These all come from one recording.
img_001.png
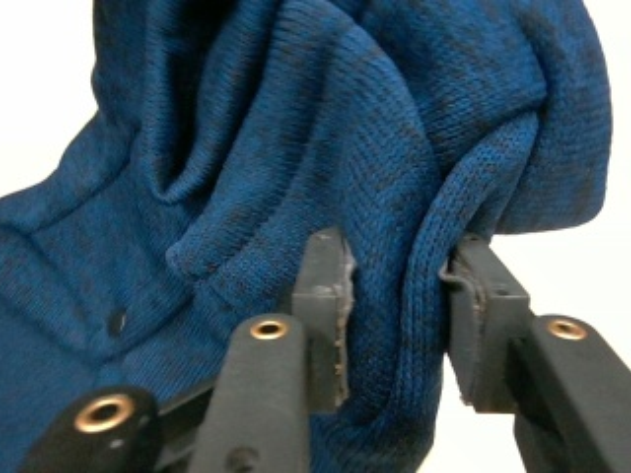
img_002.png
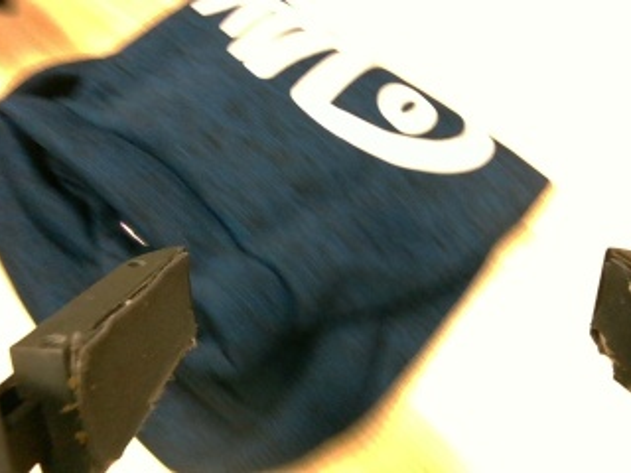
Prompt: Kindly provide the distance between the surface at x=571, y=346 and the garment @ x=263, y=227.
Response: 132 mm

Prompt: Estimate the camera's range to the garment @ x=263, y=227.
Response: 184 mm

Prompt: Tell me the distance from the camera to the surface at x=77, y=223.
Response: 194 mm

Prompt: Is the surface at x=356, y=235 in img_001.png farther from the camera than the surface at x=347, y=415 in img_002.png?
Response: no

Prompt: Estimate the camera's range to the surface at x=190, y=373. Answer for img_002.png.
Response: 155 mm

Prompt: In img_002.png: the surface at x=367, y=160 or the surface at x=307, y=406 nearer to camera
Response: the surface at x=307, y=406

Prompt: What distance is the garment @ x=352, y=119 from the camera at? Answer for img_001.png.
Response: 91 mm

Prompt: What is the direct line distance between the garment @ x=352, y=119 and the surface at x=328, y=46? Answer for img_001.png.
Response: 17 mm

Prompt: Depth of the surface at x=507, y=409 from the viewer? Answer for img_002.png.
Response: 149 mm

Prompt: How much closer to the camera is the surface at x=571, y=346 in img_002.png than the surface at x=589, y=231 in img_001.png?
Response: 61 mm

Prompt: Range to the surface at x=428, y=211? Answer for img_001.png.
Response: 84 mm

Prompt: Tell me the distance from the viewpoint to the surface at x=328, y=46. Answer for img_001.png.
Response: 93 mm

